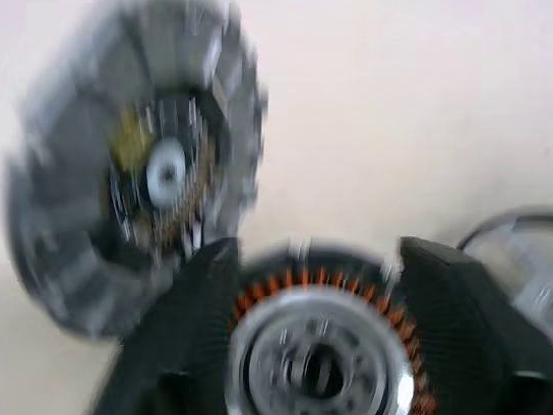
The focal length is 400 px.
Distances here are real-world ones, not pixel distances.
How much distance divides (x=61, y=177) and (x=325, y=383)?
0.322 ft

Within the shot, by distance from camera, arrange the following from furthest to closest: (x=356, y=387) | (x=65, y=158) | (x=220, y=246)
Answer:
(x=356, y=387)
(x=220, y=246)
(x=65, y=158)

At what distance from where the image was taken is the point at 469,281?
70 millimetres

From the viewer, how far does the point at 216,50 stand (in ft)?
0.352

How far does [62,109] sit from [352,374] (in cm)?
11.1

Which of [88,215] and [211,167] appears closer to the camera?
[88,215]

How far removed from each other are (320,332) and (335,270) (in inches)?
1.05

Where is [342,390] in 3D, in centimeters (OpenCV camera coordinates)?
(2.1, 5.8, 12.5)

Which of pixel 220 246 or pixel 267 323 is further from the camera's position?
pixel 267 323

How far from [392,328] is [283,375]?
43 millimetres

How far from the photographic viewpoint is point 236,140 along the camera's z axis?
13.2 cm

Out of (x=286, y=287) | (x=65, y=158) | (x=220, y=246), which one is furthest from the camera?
(x=286, y=287)

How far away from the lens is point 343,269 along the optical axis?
0.512 feet

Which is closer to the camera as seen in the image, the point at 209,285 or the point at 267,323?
the point at 209,285

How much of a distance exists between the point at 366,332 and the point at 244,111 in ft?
0.283

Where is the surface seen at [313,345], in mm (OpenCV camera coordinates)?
(13, 47, 135)

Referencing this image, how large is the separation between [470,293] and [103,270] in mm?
79

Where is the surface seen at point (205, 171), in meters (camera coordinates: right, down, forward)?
(-0.022, -0.011, 0.128)

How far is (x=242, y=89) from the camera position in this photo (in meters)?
0.125

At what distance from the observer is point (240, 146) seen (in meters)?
0.135

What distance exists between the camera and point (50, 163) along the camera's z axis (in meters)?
0.074

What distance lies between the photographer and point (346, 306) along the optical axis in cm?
14.6

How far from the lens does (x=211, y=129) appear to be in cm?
12.2
